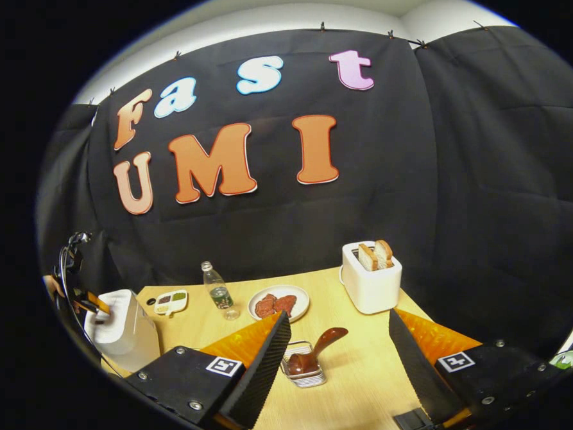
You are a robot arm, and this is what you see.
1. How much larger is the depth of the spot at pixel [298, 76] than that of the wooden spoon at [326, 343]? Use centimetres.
38.5
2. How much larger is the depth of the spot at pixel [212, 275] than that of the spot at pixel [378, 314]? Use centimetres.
8.0
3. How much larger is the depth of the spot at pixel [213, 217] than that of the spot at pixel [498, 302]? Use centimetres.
45.3
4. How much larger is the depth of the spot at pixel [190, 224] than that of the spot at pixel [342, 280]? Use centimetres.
14.8
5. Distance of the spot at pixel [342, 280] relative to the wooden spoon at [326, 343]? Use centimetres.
40.9
